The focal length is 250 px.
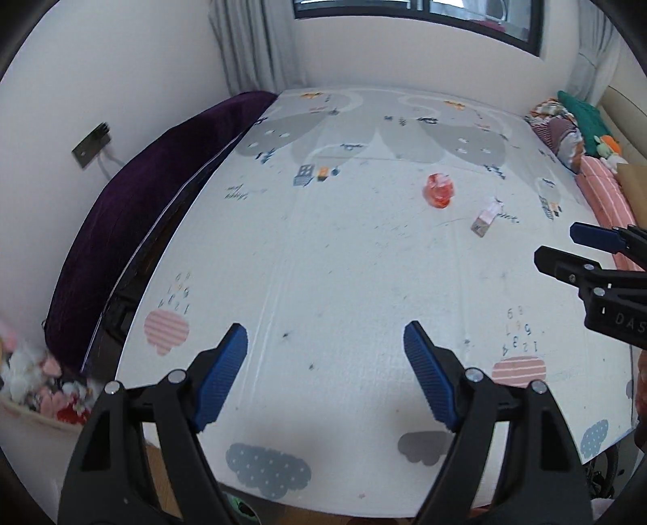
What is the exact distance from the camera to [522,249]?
498 millimetres

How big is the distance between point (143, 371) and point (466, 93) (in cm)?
187.6

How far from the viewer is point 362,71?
1122 mm

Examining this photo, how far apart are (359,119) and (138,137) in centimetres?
92.0

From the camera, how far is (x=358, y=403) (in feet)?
1.223

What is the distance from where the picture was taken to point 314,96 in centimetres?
111.1

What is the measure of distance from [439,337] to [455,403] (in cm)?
40.5

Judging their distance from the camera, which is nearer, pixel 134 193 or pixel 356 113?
pixel 134 193

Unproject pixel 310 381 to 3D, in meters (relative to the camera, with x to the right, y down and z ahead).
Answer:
(-0.025, 0.210, 0.401)

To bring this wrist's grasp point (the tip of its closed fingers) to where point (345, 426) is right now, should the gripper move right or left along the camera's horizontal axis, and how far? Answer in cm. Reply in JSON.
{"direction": "right", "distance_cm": 3.5}

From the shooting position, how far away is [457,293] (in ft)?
1.513

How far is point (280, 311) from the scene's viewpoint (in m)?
0.480

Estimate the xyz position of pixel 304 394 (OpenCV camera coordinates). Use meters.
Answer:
(-0.036, 0.233, 0.389)

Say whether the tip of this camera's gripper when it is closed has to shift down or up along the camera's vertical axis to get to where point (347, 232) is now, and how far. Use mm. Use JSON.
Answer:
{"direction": "up", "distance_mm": 103}

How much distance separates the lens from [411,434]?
1.076 feet

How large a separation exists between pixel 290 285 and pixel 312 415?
263 millimetres

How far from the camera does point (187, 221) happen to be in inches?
26.16

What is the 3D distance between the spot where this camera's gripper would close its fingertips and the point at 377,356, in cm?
32.9

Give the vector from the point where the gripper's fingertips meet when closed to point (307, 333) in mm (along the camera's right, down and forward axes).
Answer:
(-33, 101, 320)

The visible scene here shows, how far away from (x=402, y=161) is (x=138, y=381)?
93.8 cm

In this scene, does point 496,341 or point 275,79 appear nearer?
point 496,341

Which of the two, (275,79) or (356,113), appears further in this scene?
(275,79)

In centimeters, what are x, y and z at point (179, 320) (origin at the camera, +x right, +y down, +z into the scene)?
(-33.2, 13.5, 48.6)

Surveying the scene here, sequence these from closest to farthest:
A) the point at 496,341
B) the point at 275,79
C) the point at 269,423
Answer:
the point at 269,423 → the point at 496,341 → the point at 275,79

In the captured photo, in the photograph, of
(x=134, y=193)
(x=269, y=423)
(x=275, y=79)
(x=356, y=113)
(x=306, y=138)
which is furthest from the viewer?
(x=275, y=79)

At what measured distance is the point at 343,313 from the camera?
0.467 metres

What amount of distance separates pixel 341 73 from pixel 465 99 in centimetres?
74.8
